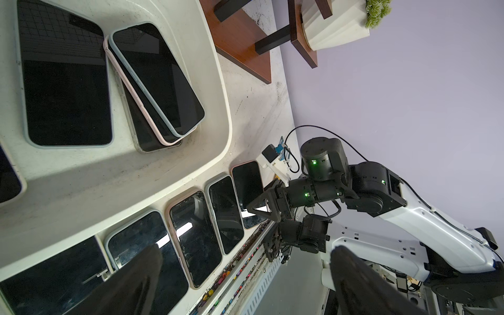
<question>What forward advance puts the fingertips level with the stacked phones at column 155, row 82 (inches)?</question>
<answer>8.3 inches</answer>
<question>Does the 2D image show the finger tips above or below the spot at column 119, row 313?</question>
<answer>above</answer>
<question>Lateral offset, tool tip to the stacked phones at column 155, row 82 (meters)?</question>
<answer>left by 0.134 meters</answer>
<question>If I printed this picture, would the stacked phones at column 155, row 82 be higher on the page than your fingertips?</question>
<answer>yes</answer>
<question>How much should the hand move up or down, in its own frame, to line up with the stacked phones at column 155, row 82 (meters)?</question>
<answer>up by 0.061 meters</answer>
